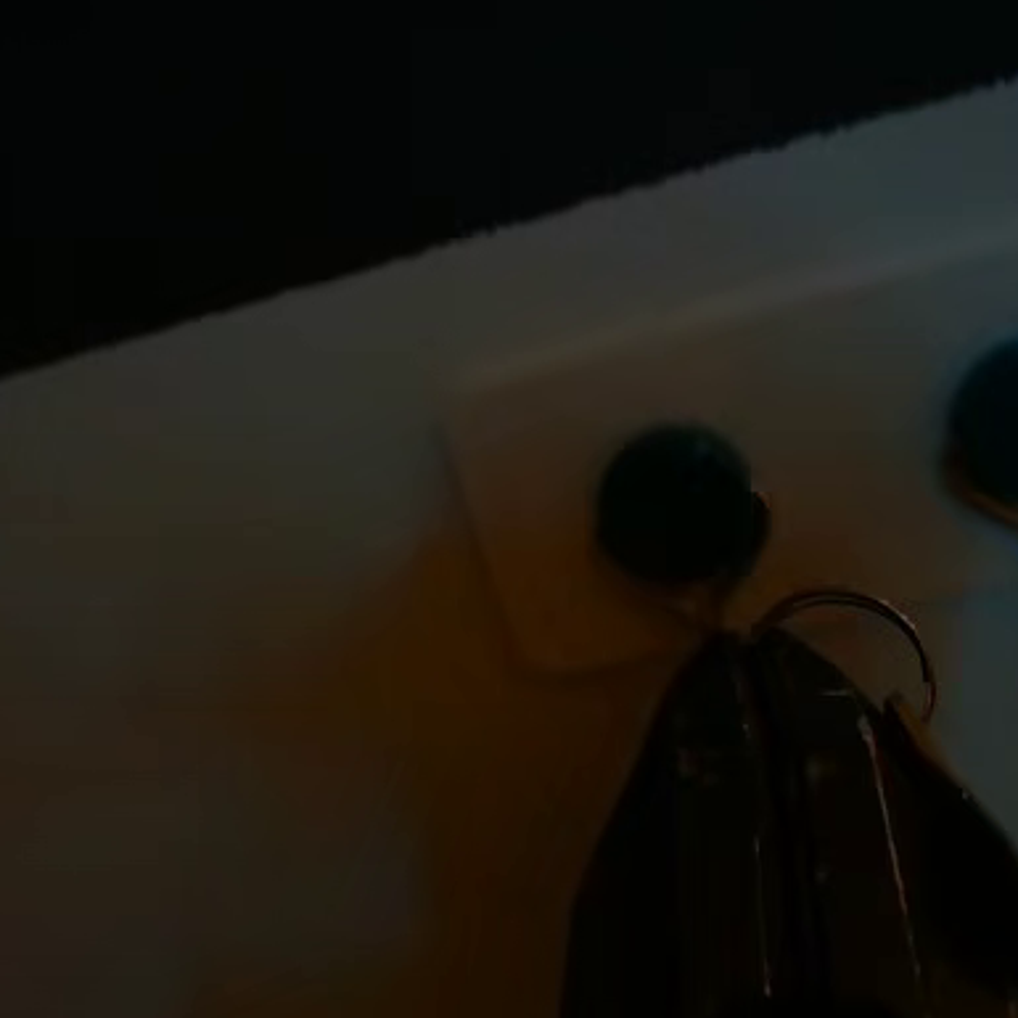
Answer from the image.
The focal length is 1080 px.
Not the length, the width: how wide is the endmost hook knob? (Unit: centimetres) Leave out the unit.

2.1

For this image, determine the depth of the endmost hook knob. (Unit: centimetres) Leave out the unit.

13.6

